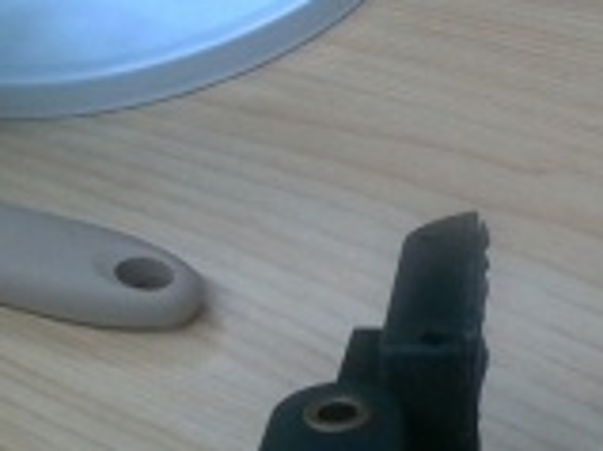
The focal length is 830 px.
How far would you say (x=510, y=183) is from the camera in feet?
0.681

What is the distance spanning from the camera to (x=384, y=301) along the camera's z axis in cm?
19.1

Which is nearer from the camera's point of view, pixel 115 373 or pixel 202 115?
pixel 115 373

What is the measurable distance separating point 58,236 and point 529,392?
0.113 metres

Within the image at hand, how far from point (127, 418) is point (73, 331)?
0.030m

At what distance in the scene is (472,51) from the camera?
0.248 m

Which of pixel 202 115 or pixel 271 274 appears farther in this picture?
pixel 202 115

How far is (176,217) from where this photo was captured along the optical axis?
0.224m

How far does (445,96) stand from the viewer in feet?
0.773

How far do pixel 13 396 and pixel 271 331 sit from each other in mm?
57

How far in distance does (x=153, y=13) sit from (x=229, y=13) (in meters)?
0.025

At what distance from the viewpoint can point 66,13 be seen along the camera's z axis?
0.932 feet

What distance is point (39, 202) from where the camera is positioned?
0.784ft

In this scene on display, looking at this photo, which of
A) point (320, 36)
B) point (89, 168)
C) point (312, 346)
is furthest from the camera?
point (320, 36)

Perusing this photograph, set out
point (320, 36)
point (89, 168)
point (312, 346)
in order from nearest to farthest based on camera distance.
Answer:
1. point (312, 346)
2. point (89, 168)
3. point (320, 36)

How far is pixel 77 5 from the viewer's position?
0.937ft

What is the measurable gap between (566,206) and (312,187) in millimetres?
67

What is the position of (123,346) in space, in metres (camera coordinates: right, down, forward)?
(-0.039, 0.028, 0.199)

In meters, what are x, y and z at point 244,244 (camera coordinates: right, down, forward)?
(-0.013, 0.005, 0.212)

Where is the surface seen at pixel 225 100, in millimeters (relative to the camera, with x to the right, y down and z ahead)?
(-21, -37, 254)

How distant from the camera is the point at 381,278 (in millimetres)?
196

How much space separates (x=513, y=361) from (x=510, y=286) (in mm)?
21

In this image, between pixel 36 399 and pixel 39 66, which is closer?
pixel 36 399
